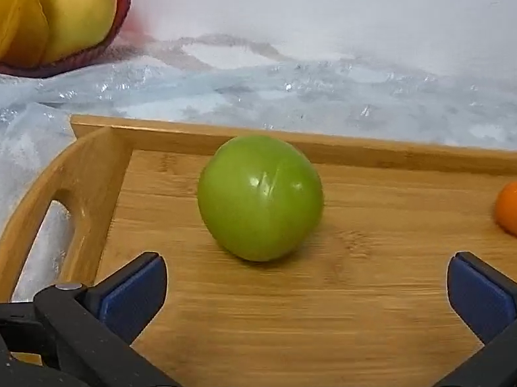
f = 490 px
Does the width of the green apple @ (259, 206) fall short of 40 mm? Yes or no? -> no
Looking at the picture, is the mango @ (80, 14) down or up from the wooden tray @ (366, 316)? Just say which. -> up
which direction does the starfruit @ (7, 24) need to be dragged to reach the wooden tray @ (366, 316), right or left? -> right
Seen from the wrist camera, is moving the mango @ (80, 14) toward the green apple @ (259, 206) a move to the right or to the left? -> right
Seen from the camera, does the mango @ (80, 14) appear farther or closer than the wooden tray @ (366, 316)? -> farther
